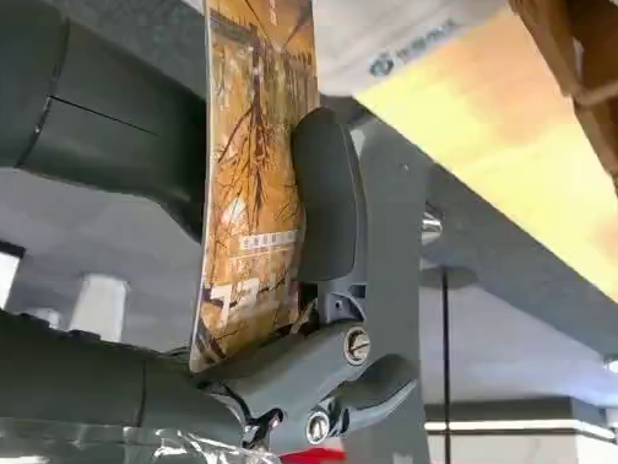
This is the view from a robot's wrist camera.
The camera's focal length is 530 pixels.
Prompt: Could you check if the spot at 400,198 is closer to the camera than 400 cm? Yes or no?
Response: Yes

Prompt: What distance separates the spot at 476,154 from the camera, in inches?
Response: Approximately 11.5 in

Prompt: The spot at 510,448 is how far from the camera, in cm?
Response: Approximately 553.7 cm

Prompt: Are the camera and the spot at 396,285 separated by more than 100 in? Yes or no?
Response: No

